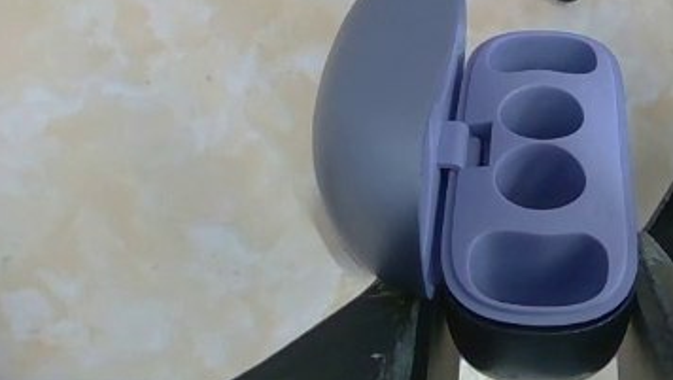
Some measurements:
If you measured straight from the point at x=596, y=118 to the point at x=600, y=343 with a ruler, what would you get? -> 1.4 in
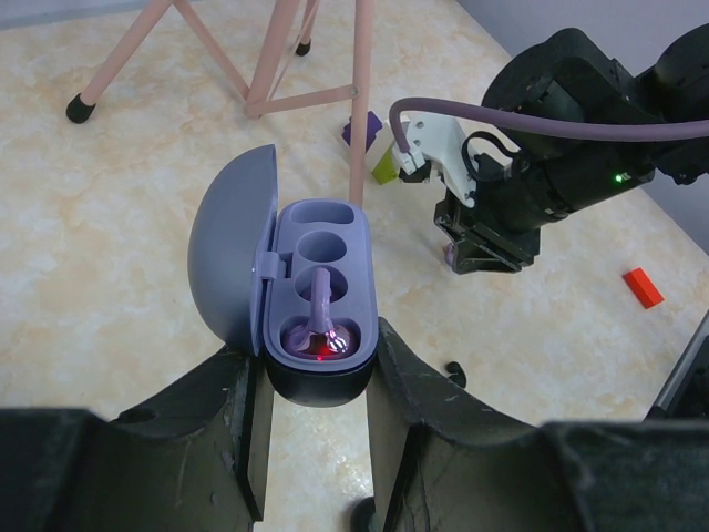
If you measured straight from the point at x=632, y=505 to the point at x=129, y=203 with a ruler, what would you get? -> 17.6 in
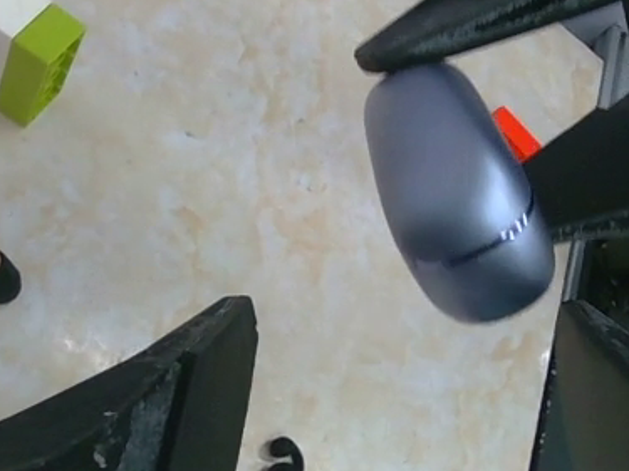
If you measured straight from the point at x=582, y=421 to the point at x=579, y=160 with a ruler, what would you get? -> 3.2 in
